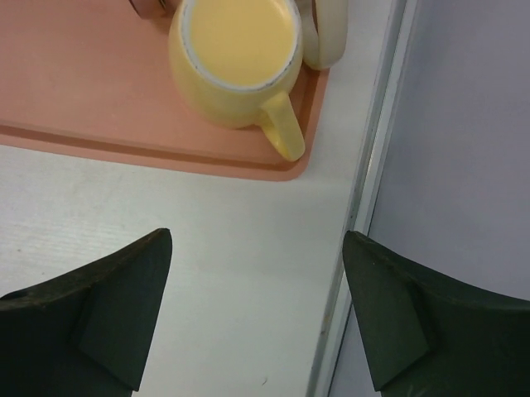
The remaining forward travel before the fingers are even with the pink tray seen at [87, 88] is 13.0 centimetres.
The separation between the fingertips and the yellow mug seen at [236, 50] measures 8.5 centimetres.
The TCP must translate sideways to align with the pink tray, by 12.5 centimetres to the left.
